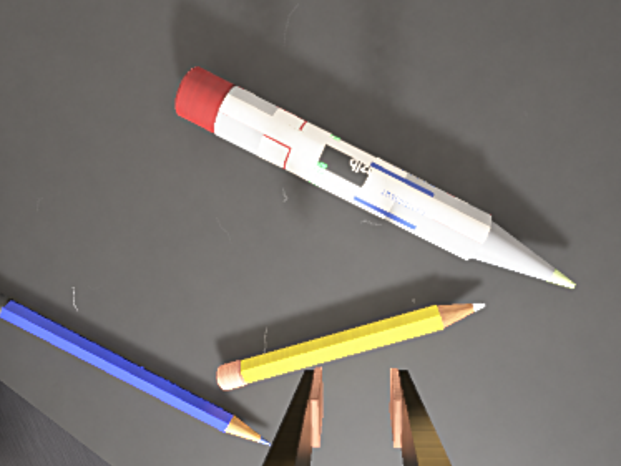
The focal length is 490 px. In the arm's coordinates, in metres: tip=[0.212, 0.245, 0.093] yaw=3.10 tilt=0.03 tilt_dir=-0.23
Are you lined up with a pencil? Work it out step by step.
Pencil: pixel (342, 344)
Going straight down, the gripper lands at: (358, 348)
Gap right in the image ~ -0.006 m
Gap up in the image ~ 0.002 m
Image right, in the arm's axes = (cos(yaw), sin(yaw)) = (cos(3.10), sin(3.10)) = (-0.999, 0.042)
Image up, in the arm's axes = (-sin(yaw), cos(yaw)) = (-0.042, -0.999)
Move = gap right * image right + gap up * image up = -0.006 * (-0.999, 0.042) + 0.002 * (-0.042, -0.999) = (0.006, -0.002) m
Target = tip + move = (0.212, 0.245) + (0.006, -0.002) = (0.218, 0.243) m
Length of the move = sqrt(0.006**2 + (-0.002)**2) = 0.006 m
Lined up (within 0.02 m)? 0.006 < 0.02, so yes
